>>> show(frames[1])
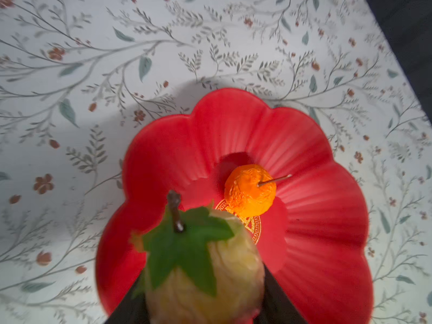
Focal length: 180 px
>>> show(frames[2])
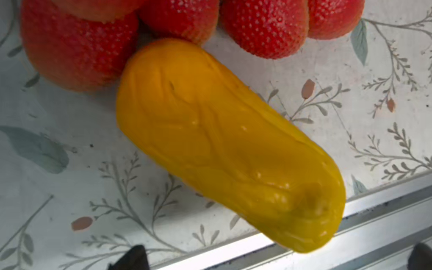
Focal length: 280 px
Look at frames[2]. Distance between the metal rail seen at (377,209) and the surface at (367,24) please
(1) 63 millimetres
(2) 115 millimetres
(2) 115 millimetres
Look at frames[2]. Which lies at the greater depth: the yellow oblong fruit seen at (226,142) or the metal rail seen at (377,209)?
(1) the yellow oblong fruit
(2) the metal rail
(2) the metal rail
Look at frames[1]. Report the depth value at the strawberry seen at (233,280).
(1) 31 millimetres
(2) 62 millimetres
(2) 62 millimetres
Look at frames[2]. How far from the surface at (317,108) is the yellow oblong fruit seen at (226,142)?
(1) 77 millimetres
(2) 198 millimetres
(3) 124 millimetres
(1) 77 millimetres
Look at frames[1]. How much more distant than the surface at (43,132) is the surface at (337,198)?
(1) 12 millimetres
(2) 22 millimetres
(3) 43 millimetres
(3) 43 millimetres
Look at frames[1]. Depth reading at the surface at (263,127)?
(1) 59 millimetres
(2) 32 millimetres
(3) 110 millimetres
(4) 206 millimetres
(4) 206 millimetres
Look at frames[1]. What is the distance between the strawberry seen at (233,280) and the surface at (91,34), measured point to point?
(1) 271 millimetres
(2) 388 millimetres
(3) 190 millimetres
(1) 271 millimetres
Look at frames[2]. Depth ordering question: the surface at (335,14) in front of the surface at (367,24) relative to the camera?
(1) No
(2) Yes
(2) Yes
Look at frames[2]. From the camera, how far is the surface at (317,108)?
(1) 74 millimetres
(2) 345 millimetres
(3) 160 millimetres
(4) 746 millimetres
(3) 160 millimetres
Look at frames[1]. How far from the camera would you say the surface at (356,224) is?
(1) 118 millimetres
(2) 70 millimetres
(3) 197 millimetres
(3) 197 millimetres
